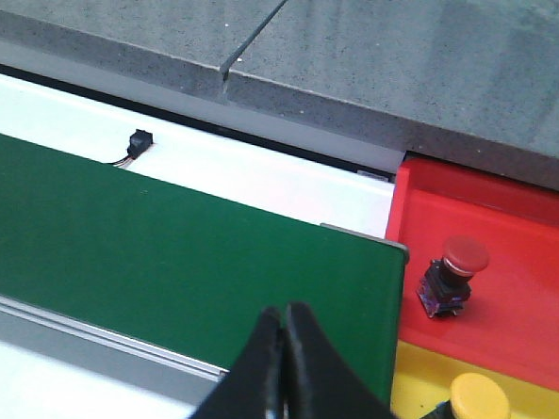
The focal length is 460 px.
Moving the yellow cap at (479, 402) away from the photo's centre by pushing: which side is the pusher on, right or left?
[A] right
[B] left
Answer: B
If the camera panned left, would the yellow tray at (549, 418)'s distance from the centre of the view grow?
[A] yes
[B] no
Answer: A
